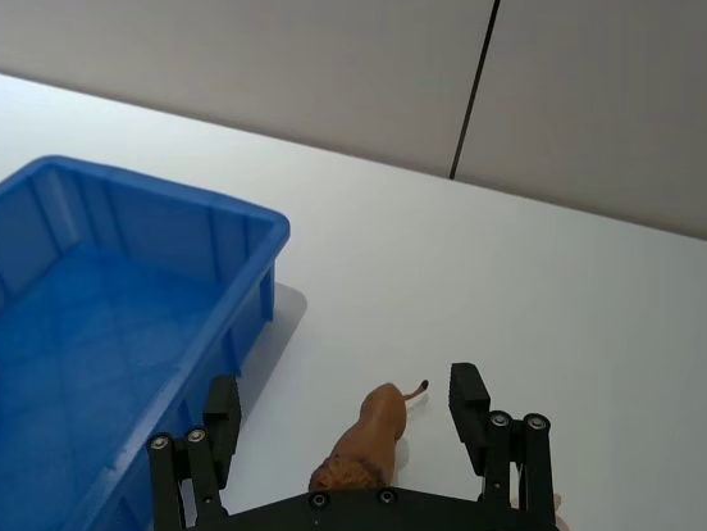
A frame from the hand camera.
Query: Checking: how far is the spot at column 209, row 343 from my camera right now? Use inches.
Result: 9.0 in
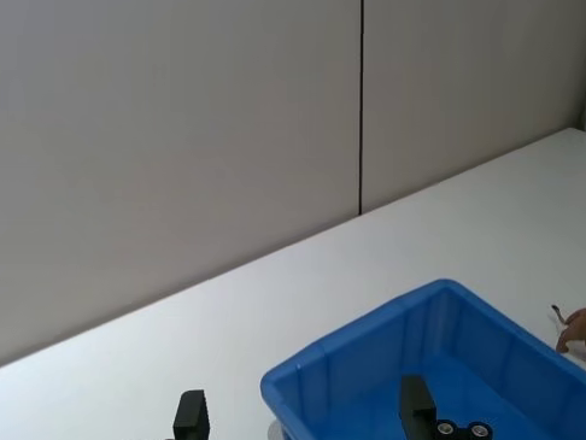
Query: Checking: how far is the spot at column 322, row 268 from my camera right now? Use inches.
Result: 19.5 in
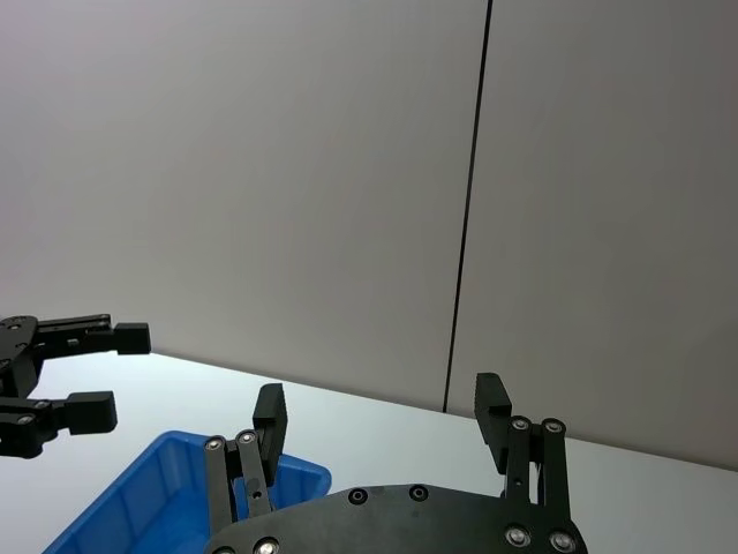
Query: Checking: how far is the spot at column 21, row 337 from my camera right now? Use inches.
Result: 9.8 in
